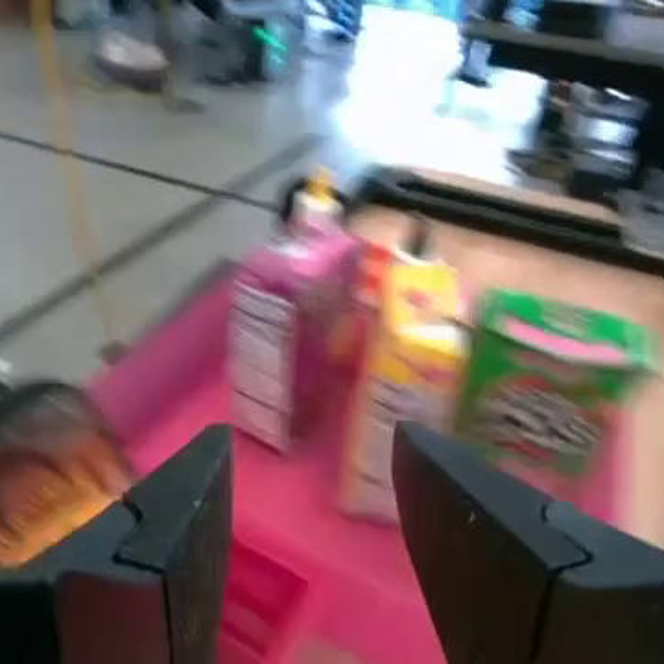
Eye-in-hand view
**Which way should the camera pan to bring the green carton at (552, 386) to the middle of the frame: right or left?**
right

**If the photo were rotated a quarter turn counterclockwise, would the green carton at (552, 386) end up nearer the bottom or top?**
top

